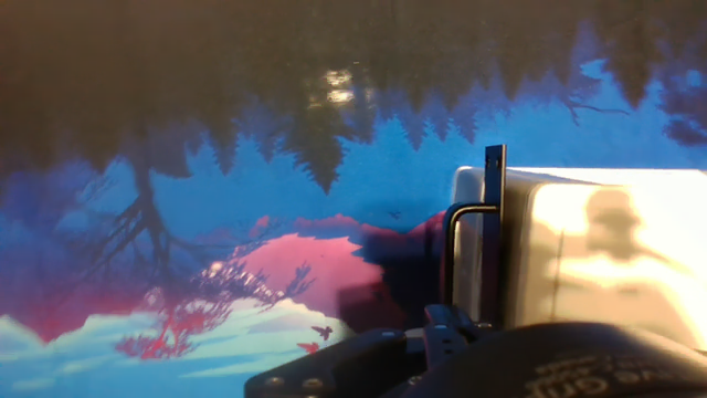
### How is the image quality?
Blurry, with overexposed bright areas

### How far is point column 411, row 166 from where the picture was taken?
Approximately 44.2 centimetres.

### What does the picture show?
A black gripper is over a surface printed with an upside-down forest and mountain scene, next to a white, box-like object with shadows on it.

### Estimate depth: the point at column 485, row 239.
Approximately 29.7 centimetres.

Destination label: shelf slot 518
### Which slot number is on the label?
The label says slot 518.

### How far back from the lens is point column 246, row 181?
Approximately 44.2 centimetres.

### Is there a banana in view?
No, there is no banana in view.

